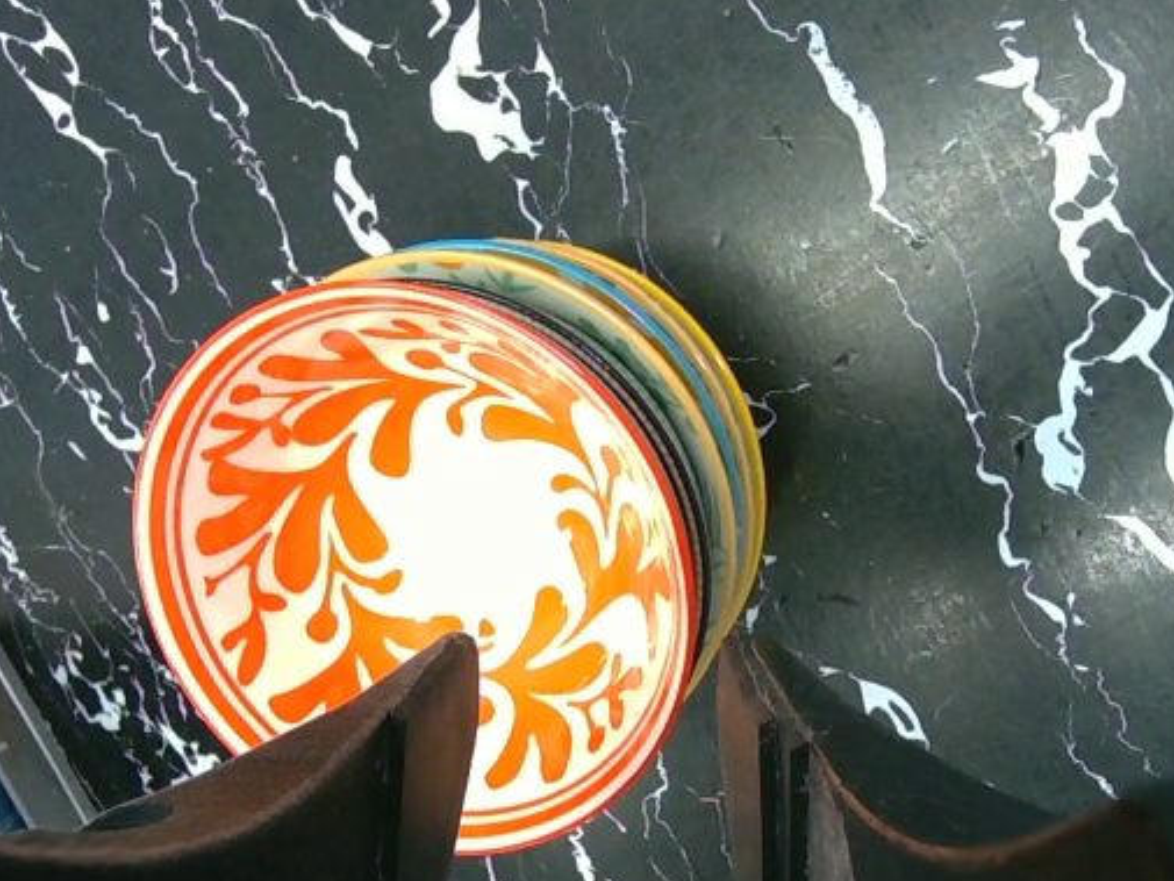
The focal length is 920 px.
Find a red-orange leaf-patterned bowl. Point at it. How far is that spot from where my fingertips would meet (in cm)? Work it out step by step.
Where the fingertips would meet: pixel (598, 648), depth ≈ 14.9 cm
Red-orange leaf-patterned bowl: pixel (384, 468), depth ≈ 21.1 cm
Forward = object depth - fingertip depth = 21.1 - 14.9 = 6.2 cm
Right of the fingertips ≈ -5.3 cm
Down from the fingertips ≈ -3.5 cm
Straight-line distance = sqrt(forward^2 + right^2 + down^2) = sqrt(6.2^2 + (-5.3)^2 + (-3.5)^2) = 8.9 cm
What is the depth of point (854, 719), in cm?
10.3
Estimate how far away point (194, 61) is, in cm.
29.7
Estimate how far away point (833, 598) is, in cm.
27.1
